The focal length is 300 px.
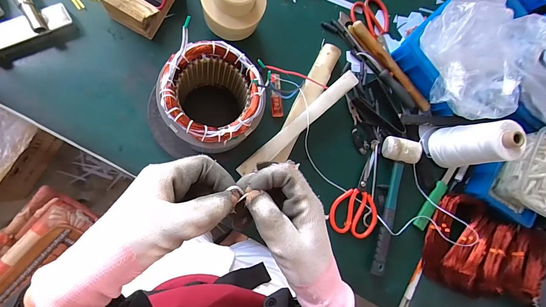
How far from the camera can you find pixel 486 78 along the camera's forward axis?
0.594m

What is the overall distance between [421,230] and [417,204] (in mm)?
56

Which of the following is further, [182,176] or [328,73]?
[328,73]

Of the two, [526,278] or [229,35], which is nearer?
[229,35]

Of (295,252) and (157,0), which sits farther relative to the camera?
(157,0)

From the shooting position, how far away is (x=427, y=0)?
26.24 inches

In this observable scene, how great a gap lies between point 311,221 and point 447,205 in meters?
0.506

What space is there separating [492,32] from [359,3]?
0.263 meters

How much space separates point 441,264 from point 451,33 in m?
0.456

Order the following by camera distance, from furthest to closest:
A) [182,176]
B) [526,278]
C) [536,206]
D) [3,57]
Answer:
[526,278] > [536,206] > [3,57] > [182,176]

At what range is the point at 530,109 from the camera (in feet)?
1.939

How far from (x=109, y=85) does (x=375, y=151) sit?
0.540m

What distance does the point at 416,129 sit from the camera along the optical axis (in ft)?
2.096

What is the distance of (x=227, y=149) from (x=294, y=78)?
0.644 feet

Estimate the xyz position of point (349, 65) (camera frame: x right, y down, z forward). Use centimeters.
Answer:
(16.4, -18.9, 63.4)

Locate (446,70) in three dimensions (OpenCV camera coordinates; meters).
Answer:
(0.331, -0.158, 0.565)

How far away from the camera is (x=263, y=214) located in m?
0.246

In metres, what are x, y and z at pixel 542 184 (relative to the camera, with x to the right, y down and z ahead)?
(0.538, 0.063, 0.591)

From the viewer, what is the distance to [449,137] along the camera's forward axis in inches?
23.86

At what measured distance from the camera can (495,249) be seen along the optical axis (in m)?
0.613

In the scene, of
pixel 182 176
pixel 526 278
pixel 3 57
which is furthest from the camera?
pixel 526 278

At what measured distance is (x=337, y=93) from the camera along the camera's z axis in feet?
1.898

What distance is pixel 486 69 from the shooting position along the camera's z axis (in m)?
0.598
